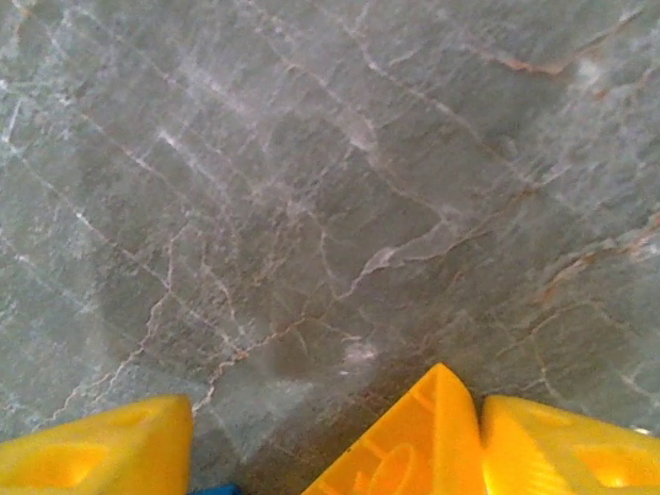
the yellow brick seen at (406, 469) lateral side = right
